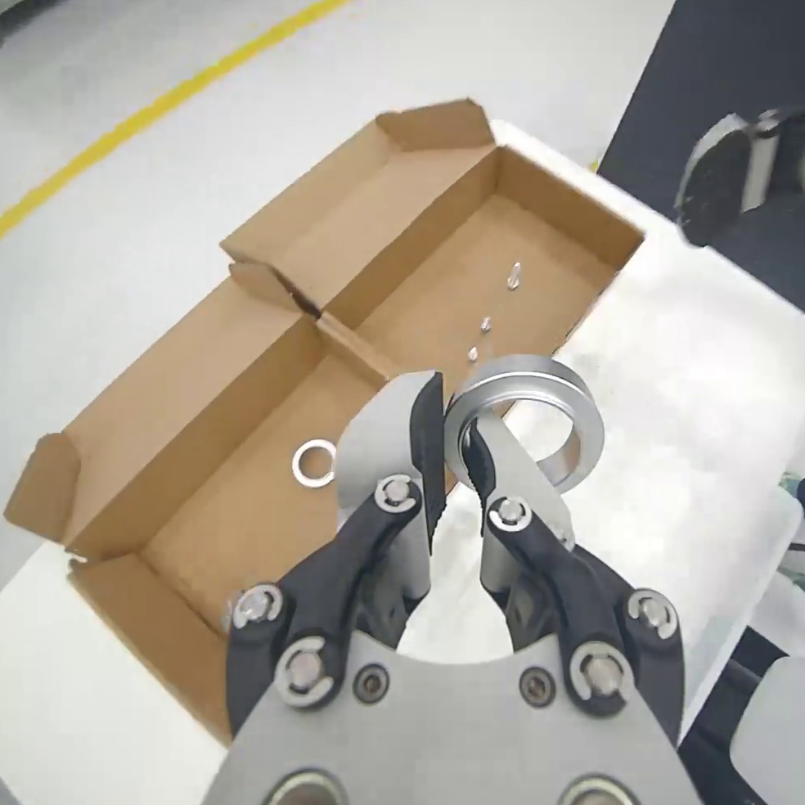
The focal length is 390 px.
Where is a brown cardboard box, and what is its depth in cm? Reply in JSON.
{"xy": [374, 270], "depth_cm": 43.5}
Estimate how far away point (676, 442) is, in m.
0.445
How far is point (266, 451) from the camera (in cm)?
42.2
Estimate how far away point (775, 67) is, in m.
0.717
